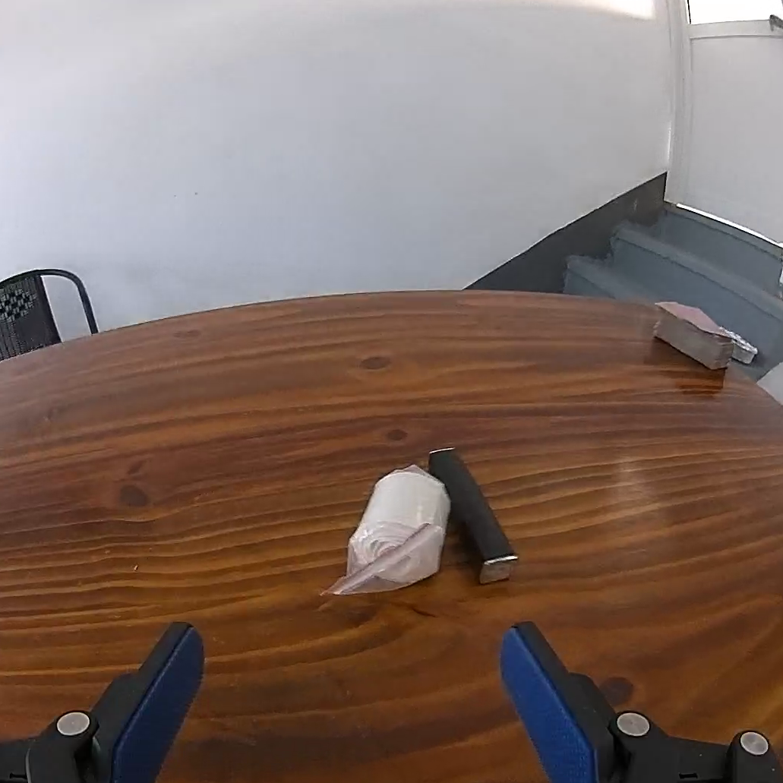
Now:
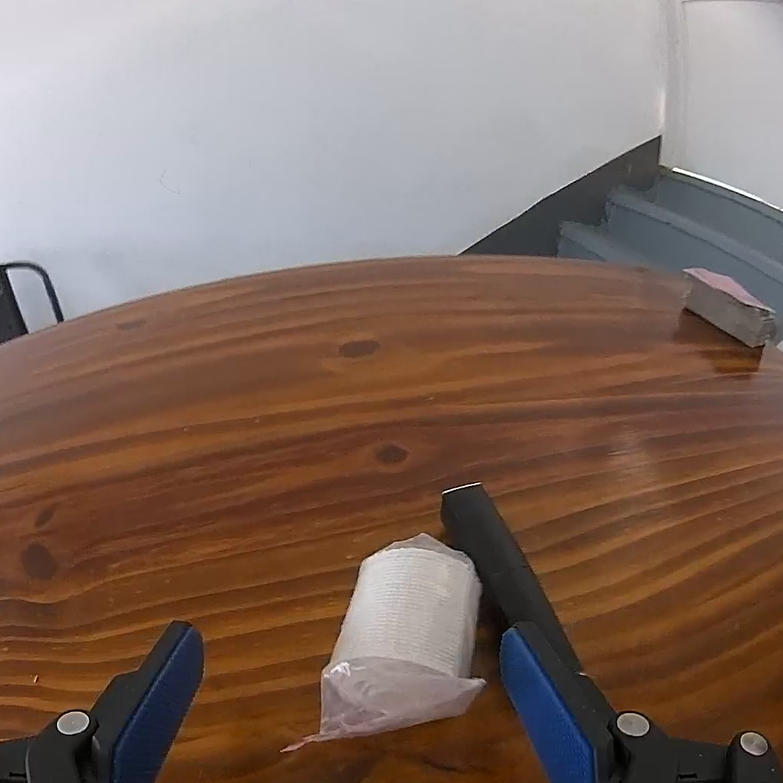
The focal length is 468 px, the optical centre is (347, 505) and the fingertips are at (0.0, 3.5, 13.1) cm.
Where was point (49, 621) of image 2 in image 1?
[146, 534]
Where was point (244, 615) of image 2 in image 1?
[291, 527]
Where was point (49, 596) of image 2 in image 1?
[145, 517]
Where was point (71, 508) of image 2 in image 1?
[156, 462]
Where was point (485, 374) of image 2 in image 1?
[472, 384]
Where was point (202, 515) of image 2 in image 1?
[262, 467]
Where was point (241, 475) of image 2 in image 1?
[290, 443]
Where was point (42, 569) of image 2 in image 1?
[136, 500]
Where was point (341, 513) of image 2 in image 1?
[362, 468]
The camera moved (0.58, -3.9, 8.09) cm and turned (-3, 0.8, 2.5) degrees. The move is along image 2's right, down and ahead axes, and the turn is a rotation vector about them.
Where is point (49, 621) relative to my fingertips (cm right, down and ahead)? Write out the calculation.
Same point in image 1: (146, 534)
Lens distortion: too large to triangulate
Depth by eye ~ 15.5 cm
Right of the camera ~ -11.9 cm
Down from the camera ~ 4.6 cm
Offset = (right, down, depth) - fingertips = (-11.9, 4.6, 15.5) - (0.0, 3.5, 13.1) = (-11.9, 1.1, 2.4) cm
If I closed now, would that point be between the fingertips? no
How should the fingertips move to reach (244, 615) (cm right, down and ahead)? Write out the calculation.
Same point in image 1: (291, 527)
Lens distortion: small
Corrected for the turn = (291, 527) rotated by (3, -0.8, -2.5) degrees = (285, 505)
Shift in y = 505 - 615 = -110 px
Pixels from centre = 505 - 505 = 0 px
Depth = (focal length * move down - pixels from centre * move ahead) / shift = (468 * (-3.9) - 0 * 8.09) / (-110) = (-1825.2 - 0) / (-110) = -1825.2 / (-110) = 16.6 cm
Right of the camera ~ -3.8 cm
Down from the camera ~ 4.0 cm
Offset = (right, down, depth) - fingertips = (-3.8, 4.0, 16.6) - (0.0, 3.5, 13.1) = (-3.8, 0.5, 3.5) cm
If I closed now, would that point be between the fingertips? no
